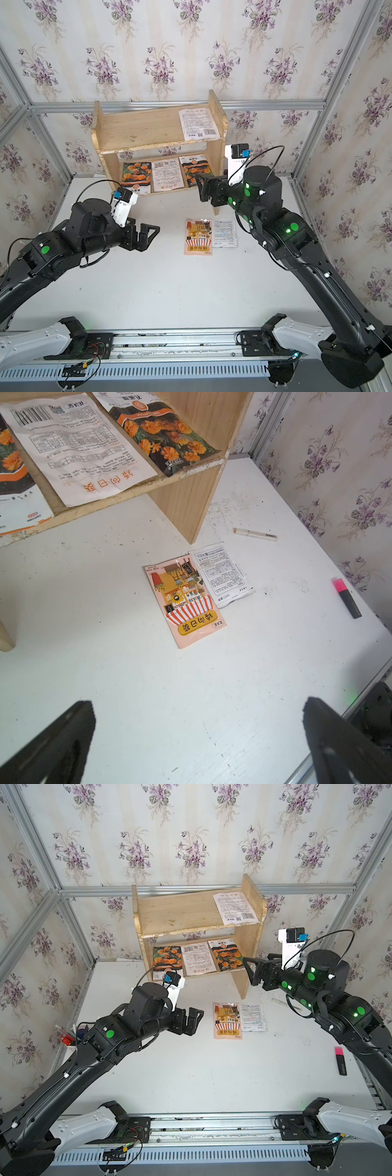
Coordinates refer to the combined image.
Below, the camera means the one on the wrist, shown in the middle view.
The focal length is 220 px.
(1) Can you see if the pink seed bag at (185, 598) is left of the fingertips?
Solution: yes
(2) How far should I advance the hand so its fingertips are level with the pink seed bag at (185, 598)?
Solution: 13.2 in along the approach axis.
